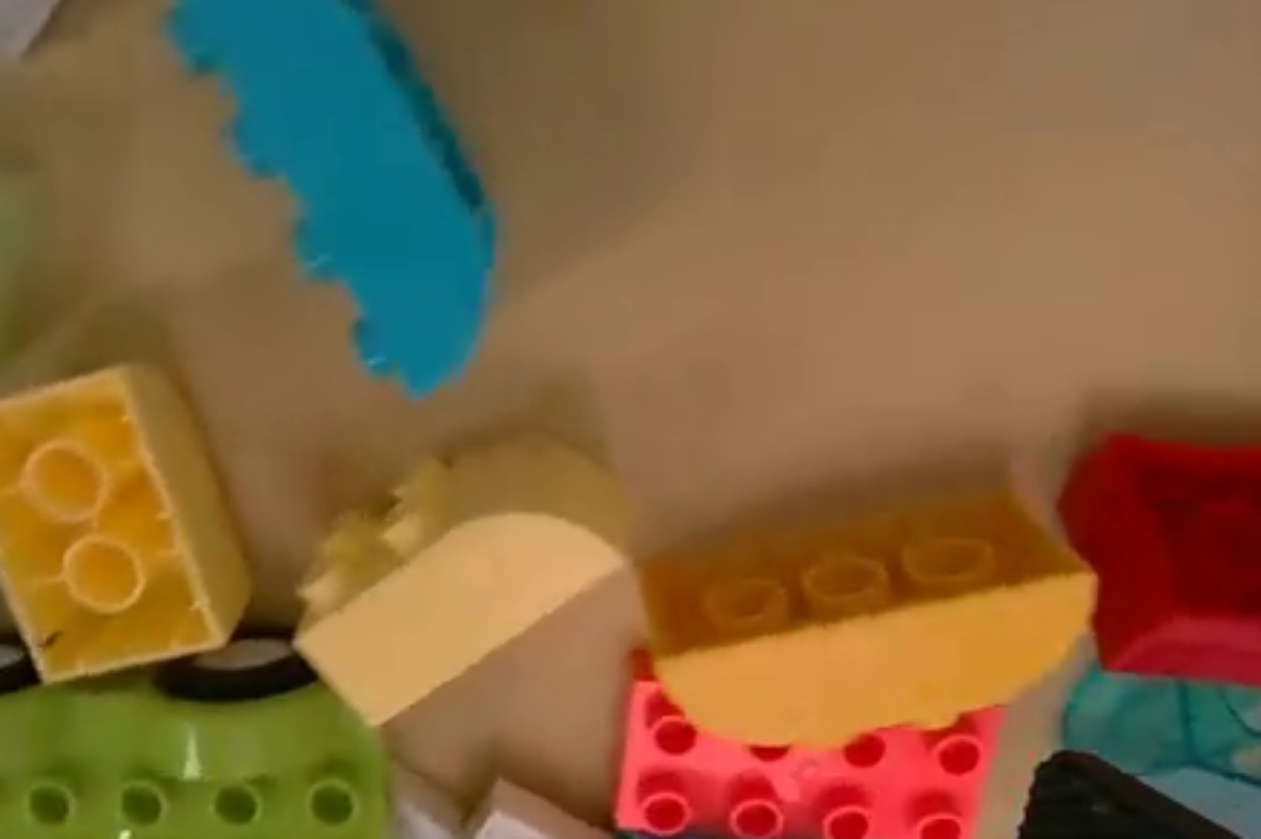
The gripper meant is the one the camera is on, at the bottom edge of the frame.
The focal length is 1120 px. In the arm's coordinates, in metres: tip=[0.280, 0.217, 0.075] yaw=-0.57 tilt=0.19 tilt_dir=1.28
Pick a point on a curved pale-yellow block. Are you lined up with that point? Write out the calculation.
Curved pale-yellow block: at (462, 571)
Going straight down, the gripper lands at: (509, 525)
Error right in the image ≈ -0.007 m
Error up in the image ≈ -0.008 m
Image right, in the arm's axes = (cos(yaw), sin(yaw)) = (cos(-0.57), sin(-0.57)) = (0.842, -0.540)
Image up, in the arm's axes = (-sin(yaw), cos(yaw)) = (0.540, 0.842)
Move = error right × image right + error up × image up = -0.007 × (0.842, -0.540) + (-0.008) × (0.540, 0.842) = (-0.010, -0.003) m
New position = tip + move = (0.280, 0.217) + (-0.010, -0.003) = (0.270, 0.214) m
Distance to move = √((-0.010)² + (-0.003)²) = 0.010 m
Lined up (within 0.02 m)? 0.010 < 0.02, so yes
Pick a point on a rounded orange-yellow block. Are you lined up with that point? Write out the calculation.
Rounded orange-yellow block: at (861, 617)
Going straight down, the gripper lands at: (509, 525)
Error right in the image ≈ 0.052 m
Error up in the image ≈ -0.015 m
Image right, in the arm's axes = (cos(yaw), sin(yaw)) = (cos(-0.57), sin(-0.57)) = (0.842, -0.540)
Image up, in the arm's axes = (-sin(yaw), cos(yaw)) = (0.540, 0.842)
Move = error right × image right + error up × image up = 0.052 × (0.842, -0.540) + (-0.015) × (0.540, 0.842) = (0.036, -0.041) m
New position = tip + move = (0.280, 0.217) + (0.036, -0.041) = (0.316, 0.176) m
Distance to move = √(0.036² + (-0.041)²) = 0.055 m
Lined up (within 0.02 m)? 0.055 ≥ 0.02, so no
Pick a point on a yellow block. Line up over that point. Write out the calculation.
Yellow block: at (98, 522)
Going straight down, the gripper lands at: (509, 525)
Error right in the image ≈ -0.066 m
Error up in the image ≈ -0.005 m
Image right, in the arm's axes = (cos(yaw), sin(yaw)) = (cos(-0.57), sin(-0.57)) = (0.842, -0.540)
Image up, in the arm's axes = (-sin(yaw), cos(yaw)) = (0.540, 0.842)
Move = error right × image right + error up × image up = -0.066 × (0.842, -0.540) + (-0.005) × (0.540, 0.842) = (-0.058, 0.031) m
New position = tip + move = (0.280, 0.217) + (-0.058, 0.031) = (0.222, 0.248) m
Distance to move = √((-0.058)² + 0.031²) = 0.066 m
Already lined up (within 0.02 m)? 0.066 ≥ 0.02, so no
